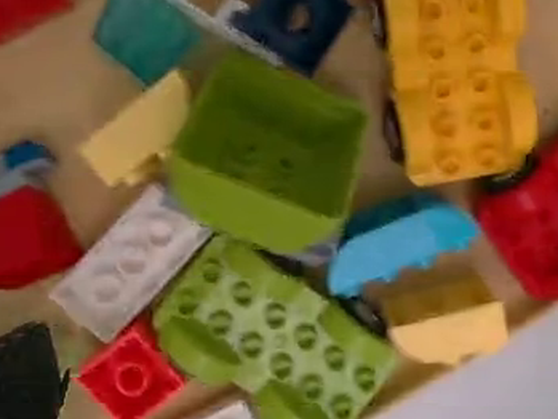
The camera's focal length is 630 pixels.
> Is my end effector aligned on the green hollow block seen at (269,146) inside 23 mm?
no
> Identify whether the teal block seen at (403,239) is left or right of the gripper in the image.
That's right.
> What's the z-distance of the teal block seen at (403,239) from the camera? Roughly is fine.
It's about 251 mm away.
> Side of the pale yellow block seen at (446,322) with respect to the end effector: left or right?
Confirmed: right.
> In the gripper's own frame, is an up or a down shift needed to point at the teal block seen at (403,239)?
Move down.
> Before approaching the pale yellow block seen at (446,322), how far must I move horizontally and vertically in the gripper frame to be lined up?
You'd move 35 mm right and 112 mm down.
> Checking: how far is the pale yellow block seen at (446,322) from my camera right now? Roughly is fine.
256 mm or so.
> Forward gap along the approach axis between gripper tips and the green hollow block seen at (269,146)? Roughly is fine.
145 mm.
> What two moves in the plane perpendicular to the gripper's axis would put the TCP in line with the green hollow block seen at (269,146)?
Go 36 mm left and 41 mm down.
